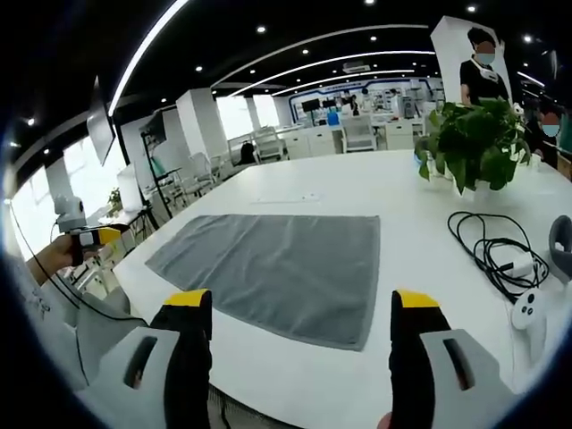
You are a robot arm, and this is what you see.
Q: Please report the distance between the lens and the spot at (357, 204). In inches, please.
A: The spot at (357, 204) sits about 21.2 in away.
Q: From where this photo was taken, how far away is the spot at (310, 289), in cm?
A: Roughly 31.5 cm.
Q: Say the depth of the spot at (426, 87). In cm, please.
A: 446.6 cm, roughly.
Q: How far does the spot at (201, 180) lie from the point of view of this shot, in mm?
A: Roughly 3306 mm from the viewpoint.
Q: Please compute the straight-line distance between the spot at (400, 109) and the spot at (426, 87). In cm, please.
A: Around 427.0 cm.
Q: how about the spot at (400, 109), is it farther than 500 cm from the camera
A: No.
